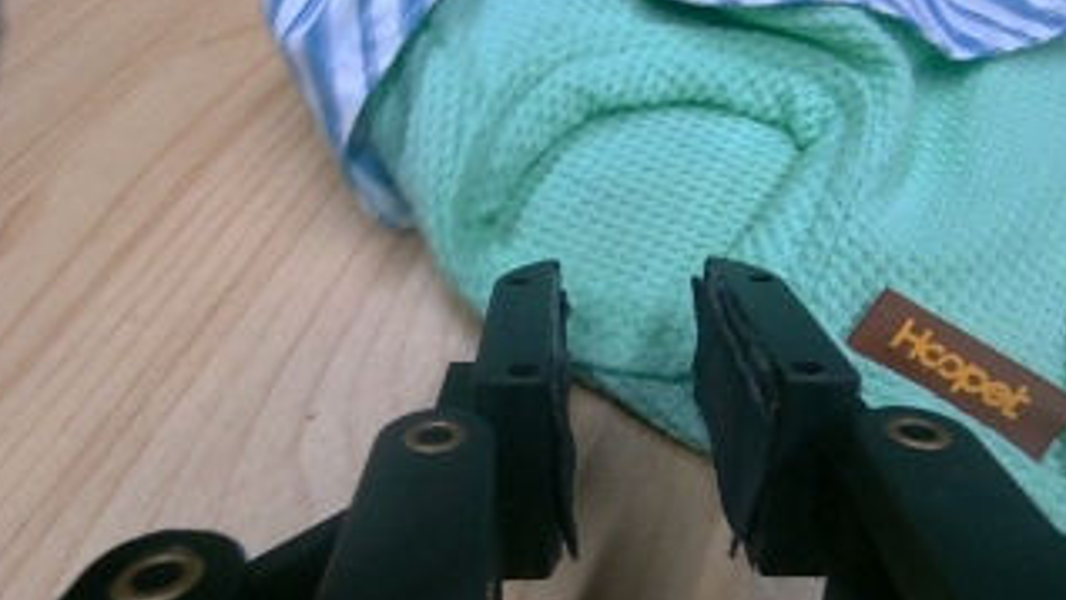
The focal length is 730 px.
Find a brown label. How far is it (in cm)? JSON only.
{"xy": [963, 373], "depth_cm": 10.5}
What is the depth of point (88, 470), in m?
0.105
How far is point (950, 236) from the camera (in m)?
0.118
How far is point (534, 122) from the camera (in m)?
0.122
